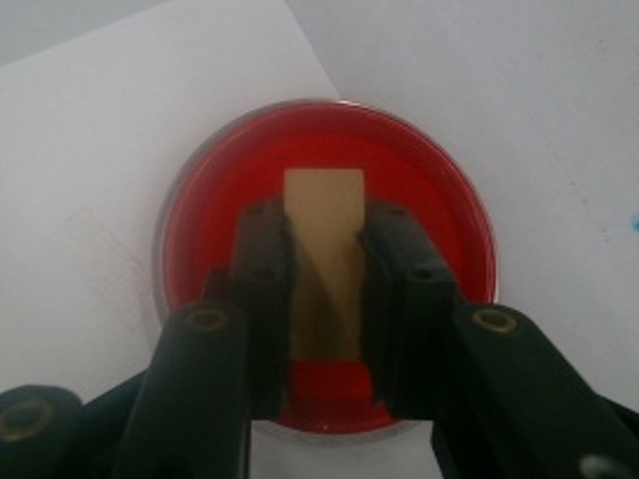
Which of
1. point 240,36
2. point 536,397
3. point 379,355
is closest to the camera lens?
point 536,397

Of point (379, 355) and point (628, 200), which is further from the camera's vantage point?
point (628, 200)

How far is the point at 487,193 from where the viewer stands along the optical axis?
14.1 centimetres

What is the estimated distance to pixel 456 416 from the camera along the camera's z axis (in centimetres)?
7.3

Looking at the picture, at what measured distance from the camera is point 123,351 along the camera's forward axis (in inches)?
4.54

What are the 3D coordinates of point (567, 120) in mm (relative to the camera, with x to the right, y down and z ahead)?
(70, -34, 151)

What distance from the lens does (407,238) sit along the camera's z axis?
0.281 feet

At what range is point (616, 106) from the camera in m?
0.15

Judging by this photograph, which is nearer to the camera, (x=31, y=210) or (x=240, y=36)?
(x=31, y=210)

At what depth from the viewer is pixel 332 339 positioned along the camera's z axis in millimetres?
94

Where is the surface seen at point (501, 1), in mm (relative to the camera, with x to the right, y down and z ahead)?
(55, -72, 157)

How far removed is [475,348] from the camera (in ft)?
0.22

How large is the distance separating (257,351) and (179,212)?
0.04 meters

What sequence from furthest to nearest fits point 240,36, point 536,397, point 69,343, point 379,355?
1. point 240,36
2. point 69,343
3. point 379,355
4. point 536,397

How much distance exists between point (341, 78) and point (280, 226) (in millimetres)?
67

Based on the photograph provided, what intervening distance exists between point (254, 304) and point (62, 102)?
88 millimetres

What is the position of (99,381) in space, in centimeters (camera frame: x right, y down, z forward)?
(-5.0, 3.2, 11.3)

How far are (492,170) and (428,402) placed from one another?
3.23 inches

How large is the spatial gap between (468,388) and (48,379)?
0.09 meters

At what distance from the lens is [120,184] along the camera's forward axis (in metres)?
0.12

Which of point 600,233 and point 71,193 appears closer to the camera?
point 71,193

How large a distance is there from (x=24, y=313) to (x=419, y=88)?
11.8 cm

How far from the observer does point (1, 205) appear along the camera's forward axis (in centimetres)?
11.7
